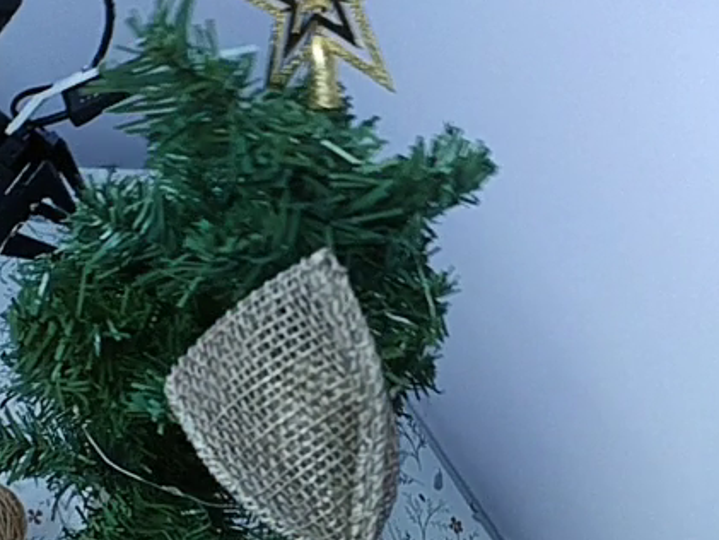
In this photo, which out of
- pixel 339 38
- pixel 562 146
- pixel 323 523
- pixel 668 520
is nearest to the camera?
pixel 323 523

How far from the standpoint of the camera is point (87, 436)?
0.652 feet

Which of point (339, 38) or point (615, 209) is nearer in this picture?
point (339, 38)

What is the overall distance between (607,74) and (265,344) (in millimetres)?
537

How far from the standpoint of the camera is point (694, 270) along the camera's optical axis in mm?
464

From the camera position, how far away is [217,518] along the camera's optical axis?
8.76 inches

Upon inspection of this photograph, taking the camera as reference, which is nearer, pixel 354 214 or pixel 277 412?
pixel 277 412

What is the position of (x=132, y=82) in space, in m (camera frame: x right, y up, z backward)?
(-0.063, 0.052, -0.148)

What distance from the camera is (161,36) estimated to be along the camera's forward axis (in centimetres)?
13.6

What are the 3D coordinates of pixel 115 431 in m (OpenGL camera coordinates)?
(-0.090, -0.059, -0.196)

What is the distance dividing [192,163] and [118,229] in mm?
49

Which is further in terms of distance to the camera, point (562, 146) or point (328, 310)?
point (562, 146)

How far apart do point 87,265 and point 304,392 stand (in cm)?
13.6

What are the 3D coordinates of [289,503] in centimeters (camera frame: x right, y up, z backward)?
(-1.1, -3.8, -8.9)

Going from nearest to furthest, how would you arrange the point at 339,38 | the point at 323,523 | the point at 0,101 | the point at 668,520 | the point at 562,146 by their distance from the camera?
1. the point at 323,523
2. the point at 339,38
3. the point at 668,520
4. the point at 562,146
5. the point at 0,101

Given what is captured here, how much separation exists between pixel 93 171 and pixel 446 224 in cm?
47.8

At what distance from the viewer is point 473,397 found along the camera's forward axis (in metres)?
0.64

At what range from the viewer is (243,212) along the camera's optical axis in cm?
17.4

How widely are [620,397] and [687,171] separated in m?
0.22

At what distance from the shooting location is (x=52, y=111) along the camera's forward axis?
358 mm

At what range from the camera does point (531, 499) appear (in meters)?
0.59

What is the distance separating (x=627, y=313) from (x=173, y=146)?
47.2 centimetres

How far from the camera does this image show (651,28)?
0.48 metres
